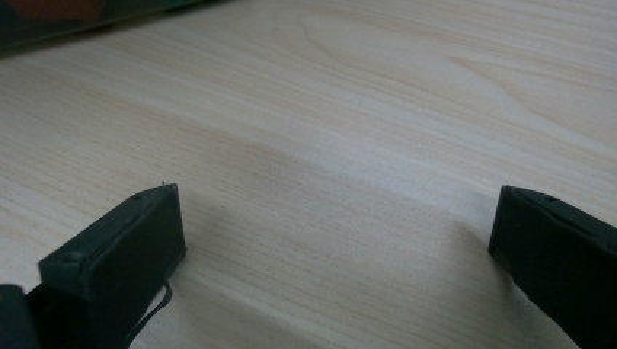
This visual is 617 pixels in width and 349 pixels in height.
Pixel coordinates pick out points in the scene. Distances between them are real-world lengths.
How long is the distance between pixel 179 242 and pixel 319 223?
4.2 cm

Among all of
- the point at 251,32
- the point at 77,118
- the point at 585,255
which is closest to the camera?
the point at 585,255

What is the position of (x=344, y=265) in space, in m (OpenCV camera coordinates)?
(0.011, 0.027, 0.095)

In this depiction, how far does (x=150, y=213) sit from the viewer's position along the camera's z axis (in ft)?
0.224

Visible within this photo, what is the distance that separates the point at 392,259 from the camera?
0.096 meters

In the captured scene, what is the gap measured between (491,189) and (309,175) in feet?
0.202

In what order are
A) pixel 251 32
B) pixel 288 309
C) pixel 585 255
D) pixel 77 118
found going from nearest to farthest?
pixel 585 255
pixel 288 309
pixel 77 118
pixel 251 32

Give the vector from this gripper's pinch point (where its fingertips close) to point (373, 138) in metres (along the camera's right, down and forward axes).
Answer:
(0.015, -0.019, 0.003)

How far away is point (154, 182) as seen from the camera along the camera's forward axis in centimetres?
10.8

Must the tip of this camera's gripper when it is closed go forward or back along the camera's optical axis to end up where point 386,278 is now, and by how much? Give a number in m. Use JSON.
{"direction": "back", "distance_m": 0.019}

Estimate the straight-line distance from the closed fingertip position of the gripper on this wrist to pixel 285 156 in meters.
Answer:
0.021

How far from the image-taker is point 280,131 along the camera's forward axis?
0.117m

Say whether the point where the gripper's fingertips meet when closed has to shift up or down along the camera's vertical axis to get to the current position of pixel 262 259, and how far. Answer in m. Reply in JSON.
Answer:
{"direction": "down", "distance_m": 0.019}

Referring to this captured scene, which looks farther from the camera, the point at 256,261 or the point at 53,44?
the point at 53,44

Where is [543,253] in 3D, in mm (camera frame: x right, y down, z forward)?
(52, 18, 69)

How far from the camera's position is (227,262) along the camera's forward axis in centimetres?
9.6

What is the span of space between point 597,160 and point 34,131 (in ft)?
0.674

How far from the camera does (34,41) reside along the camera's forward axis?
0.456 ft

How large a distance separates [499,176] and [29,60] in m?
0.193

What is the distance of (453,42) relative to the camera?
0.138 m

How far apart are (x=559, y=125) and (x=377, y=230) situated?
8.3cm

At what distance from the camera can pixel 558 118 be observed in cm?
11.9

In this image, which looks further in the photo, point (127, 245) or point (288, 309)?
point (288, 309)

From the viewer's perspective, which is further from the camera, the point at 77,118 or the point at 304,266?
the point at 77,118

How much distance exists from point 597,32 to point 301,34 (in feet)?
0.433

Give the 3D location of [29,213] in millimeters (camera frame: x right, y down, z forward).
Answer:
(-91, 13, 103)

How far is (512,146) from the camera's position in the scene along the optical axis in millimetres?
114
